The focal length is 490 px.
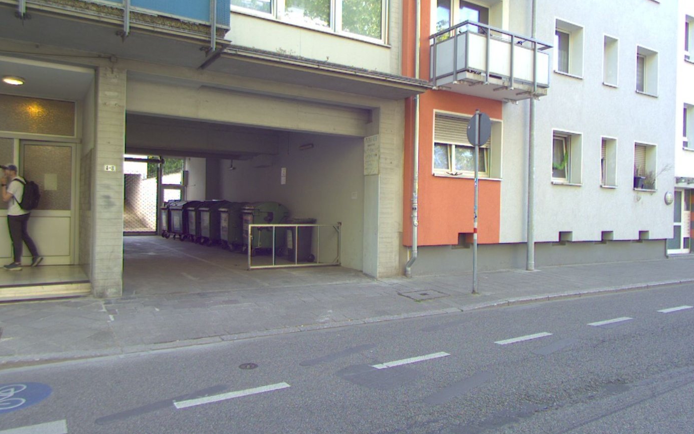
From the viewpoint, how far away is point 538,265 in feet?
40.2

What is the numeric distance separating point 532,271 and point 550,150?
4294mm

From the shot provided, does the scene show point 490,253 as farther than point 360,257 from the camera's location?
Yes

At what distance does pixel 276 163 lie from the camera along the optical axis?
47.5 feet

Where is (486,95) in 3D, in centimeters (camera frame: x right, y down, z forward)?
(321, -270, 1152)

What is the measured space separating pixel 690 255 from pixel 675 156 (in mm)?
3099

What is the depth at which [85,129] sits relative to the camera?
7952 millimetres

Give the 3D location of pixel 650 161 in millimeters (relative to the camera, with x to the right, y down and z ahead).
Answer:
(9272, -1626, 15559)

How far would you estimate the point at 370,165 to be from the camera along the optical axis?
33.6 feet

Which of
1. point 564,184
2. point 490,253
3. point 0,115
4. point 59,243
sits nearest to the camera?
point 0,115

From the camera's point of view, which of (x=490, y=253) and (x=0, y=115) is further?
(x=490, y=253)

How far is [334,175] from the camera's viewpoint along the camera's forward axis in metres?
11.8

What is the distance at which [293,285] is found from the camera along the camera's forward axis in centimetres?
890

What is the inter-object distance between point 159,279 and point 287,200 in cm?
567

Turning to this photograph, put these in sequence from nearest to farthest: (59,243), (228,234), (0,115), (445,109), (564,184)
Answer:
(0,115) < (59,243) < (445,109) < (564,184) < (228,234)

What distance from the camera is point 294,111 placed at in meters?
9.63

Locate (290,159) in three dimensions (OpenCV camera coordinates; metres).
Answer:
(-1.60, -1.54, 13.75)

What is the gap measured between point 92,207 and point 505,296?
6841 mm

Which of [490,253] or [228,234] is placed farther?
[228,234]

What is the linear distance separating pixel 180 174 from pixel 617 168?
1615cm

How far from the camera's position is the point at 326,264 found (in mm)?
11006

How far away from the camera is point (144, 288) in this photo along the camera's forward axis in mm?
7820

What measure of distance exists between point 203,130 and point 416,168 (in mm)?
6196
